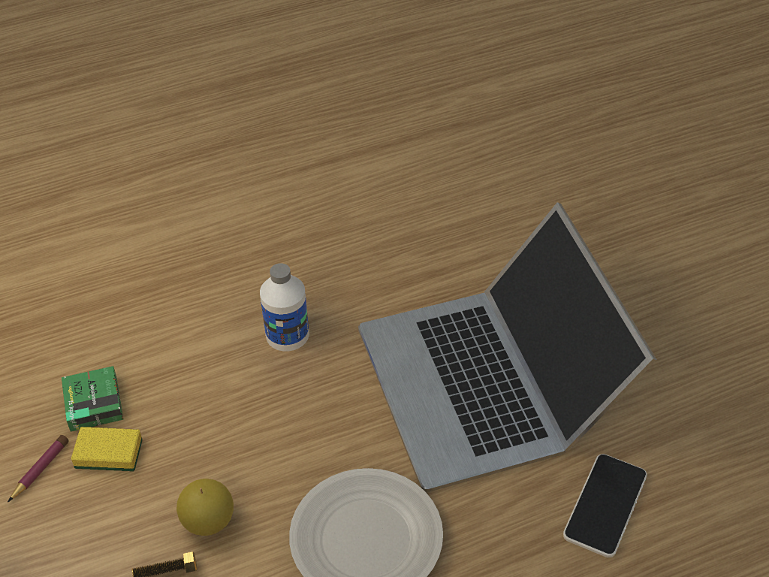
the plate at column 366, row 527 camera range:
1.6 meters
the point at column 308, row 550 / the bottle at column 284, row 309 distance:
0.4 meters
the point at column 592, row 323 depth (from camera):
1.6 meters
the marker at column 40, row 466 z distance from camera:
1.6 meters
